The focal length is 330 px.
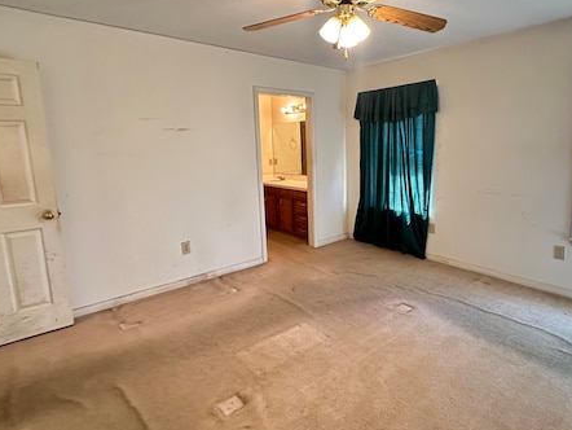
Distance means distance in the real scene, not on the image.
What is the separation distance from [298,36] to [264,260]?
2416 mm

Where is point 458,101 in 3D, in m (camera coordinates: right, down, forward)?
(1.81, -1.18, 3.09)

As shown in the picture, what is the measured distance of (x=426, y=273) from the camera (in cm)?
329

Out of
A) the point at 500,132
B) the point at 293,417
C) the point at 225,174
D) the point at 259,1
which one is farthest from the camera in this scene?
the point at 225,174

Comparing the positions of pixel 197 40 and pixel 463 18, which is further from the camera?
pixel 197 40

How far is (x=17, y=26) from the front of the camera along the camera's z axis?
8.31 feet

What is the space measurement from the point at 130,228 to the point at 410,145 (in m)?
2.95

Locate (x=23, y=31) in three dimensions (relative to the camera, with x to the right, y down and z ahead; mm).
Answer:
(-1830, -1323, 2555)

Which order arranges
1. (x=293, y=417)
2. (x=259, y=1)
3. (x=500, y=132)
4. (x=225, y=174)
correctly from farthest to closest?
(x=225, y=174)
(x=500, y=132)
(x=259, y=1)
(x=293, y=417)

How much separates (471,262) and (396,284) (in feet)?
3.04

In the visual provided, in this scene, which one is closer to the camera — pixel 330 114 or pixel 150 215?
pixel 150 215

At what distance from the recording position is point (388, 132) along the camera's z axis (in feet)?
12.3

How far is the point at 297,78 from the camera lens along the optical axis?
378cm

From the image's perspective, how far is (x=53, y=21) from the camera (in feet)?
8.60

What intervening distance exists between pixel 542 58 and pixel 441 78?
3.09 ft

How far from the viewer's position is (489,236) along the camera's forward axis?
3.07 meters

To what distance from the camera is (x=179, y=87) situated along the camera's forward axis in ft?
10.3

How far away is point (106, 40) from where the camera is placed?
9.16 feet

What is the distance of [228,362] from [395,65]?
136 inches

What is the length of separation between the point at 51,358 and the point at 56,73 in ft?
6.62

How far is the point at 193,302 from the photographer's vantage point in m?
3.12

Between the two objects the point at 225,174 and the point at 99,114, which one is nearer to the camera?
the point at 99,114

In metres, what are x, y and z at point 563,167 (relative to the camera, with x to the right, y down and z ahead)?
(2.39, -0.40, 2.45)
